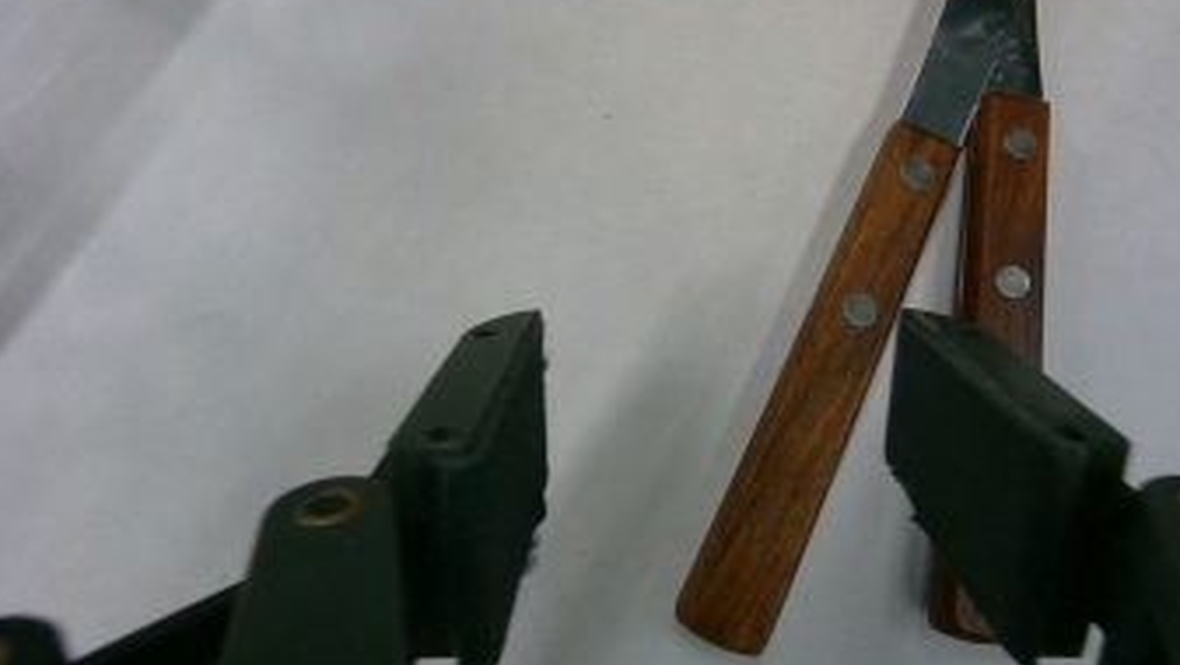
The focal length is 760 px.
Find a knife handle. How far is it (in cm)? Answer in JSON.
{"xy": [744, 568], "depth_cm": 13.0}
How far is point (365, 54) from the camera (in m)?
0.152
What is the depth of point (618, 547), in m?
0.135
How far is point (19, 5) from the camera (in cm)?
15.2
